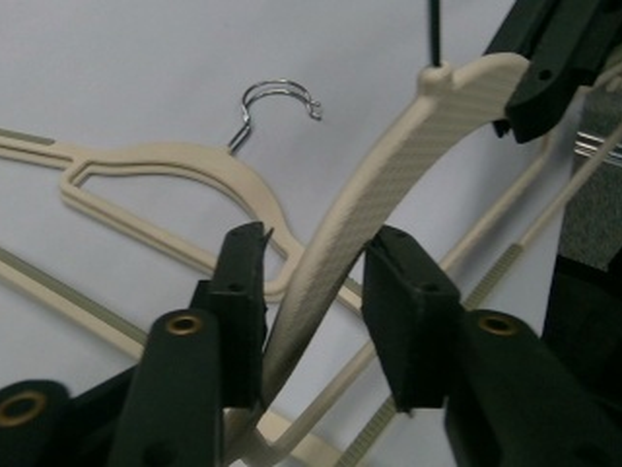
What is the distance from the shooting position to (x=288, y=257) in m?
0.23

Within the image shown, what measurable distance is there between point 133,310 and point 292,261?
86mm

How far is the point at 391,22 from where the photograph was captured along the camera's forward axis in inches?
14.13

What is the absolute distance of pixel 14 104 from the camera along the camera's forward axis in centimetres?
28.3

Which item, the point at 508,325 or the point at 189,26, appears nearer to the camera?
the point at 508,325

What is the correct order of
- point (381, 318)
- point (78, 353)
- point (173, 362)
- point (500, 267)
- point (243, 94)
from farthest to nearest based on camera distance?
1. point (243, 94)
2. point (500, 267)
3. point (78, 353)
4. point (381, 318)
5. point (173, 362)

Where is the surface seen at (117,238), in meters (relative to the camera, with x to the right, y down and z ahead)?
(-0.110, 0.003, 0.229)

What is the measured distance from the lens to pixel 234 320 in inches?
3.00

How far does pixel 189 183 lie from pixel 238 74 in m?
0.11

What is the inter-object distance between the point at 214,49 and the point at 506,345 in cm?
32.4

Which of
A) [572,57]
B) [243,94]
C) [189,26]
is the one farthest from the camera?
[189,26]

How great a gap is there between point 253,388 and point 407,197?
0.20 m

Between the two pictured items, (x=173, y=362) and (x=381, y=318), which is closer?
(x=173, y=362)

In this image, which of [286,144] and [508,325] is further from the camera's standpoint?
[286,144]

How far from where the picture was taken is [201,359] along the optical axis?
0.06 metres

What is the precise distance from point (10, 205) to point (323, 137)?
0.20 m

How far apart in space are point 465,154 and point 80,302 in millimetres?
244

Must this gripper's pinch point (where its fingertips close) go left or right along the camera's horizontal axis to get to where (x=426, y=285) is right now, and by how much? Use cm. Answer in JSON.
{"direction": "right", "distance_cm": 2.2}

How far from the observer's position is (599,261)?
3.109 ft

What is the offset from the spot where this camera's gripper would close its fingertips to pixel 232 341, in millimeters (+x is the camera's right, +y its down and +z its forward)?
(-13, 12, -37)

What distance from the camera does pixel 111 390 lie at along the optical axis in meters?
0.07

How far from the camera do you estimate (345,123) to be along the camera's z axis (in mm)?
291

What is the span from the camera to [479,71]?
0.292ft

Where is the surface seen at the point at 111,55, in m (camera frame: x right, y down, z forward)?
(-0.158, -0.141, 0.319)

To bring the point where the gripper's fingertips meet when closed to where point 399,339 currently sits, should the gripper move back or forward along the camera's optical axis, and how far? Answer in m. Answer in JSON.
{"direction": "back", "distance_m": 0.032}

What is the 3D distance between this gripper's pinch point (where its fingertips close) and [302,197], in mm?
143

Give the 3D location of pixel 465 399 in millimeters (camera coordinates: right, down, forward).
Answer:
(24, 26, 68)
